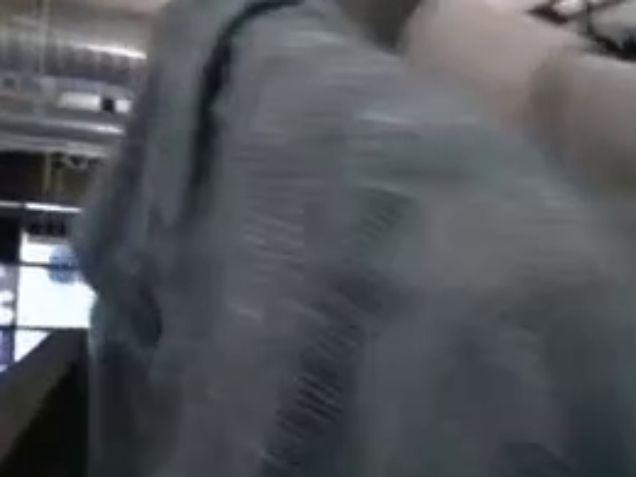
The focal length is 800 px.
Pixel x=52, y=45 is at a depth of 3.97 metres.
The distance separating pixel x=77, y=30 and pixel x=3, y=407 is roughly 4.28 metres.
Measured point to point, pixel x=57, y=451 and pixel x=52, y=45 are 4.25 metres apart.
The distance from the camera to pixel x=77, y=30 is 4.01 metres.
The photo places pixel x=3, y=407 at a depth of 0.07 metres.
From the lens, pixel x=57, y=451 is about 0.08 metres away.
